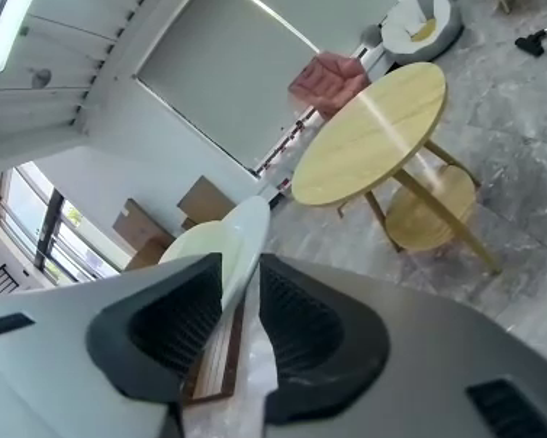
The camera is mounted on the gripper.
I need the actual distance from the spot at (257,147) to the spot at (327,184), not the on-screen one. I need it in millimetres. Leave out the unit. 2130
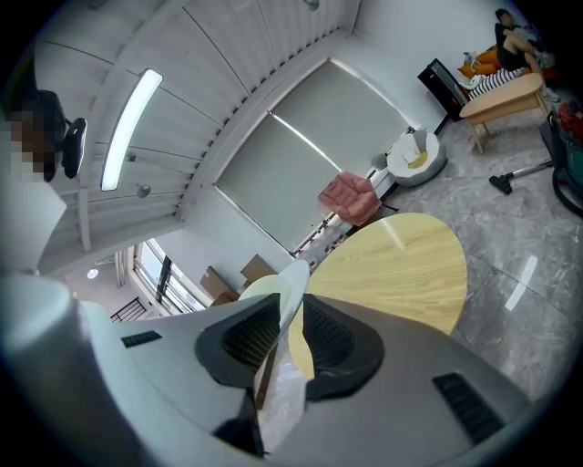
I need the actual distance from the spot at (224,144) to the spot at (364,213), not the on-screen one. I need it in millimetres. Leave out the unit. 2381
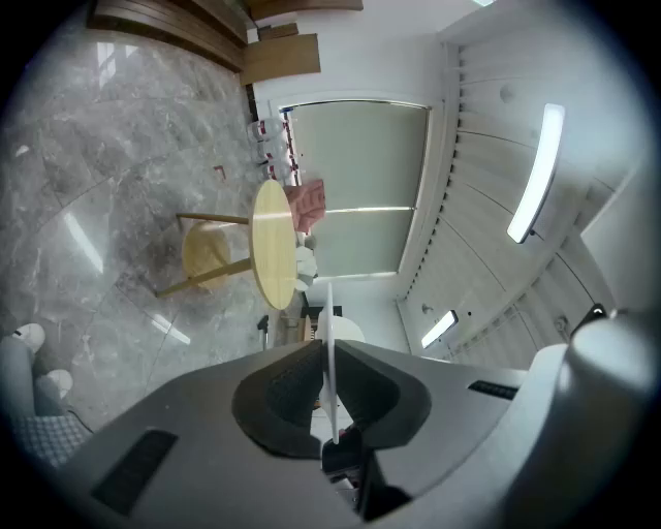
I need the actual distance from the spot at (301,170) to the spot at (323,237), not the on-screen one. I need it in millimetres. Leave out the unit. 1256
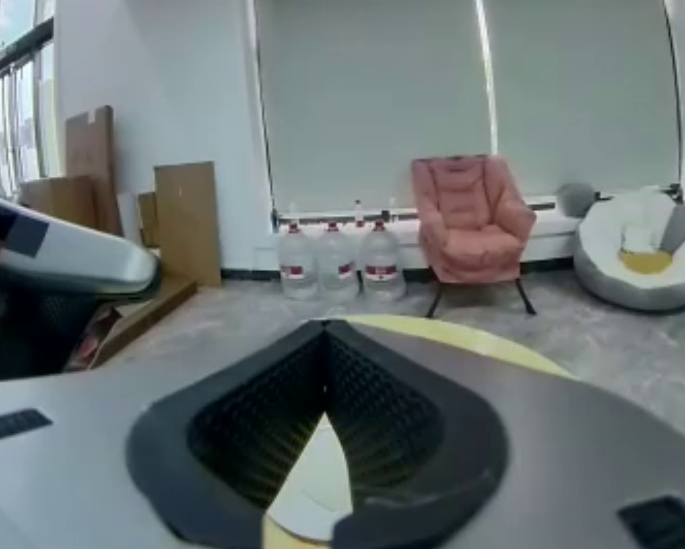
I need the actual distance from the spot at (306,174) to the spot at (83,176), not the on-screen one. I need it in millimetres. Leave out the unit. 1795
